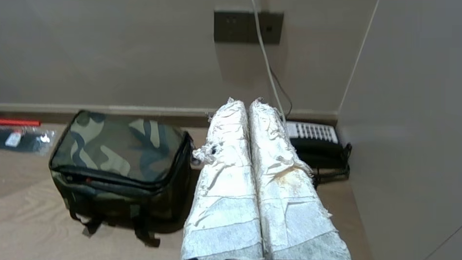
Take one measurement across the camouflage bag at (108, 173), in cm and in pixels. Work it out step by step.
Actual span ≈ 34.0 cm
Edges: (49, 161), (186, 190)
Apparent span = √((186 − 49)² + (190 − 161)²) = 140 px
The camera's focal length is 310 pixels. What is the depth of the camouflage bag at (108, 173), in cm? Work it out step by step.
Depth = focal length × actual span ÷ apparent span = 310 × 34.0 ÷ 140 = 75.3 cm
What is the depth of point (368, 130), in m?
0.798
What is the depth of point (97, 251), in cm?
76.2
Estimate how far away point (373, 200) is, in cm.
76.8
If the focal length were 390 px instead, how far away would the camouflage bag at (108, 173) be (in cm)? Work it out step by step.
Depth = focal length × actual span ÷ apparent span = 390 × 34.0 ÷ 140 = 94.7 cm
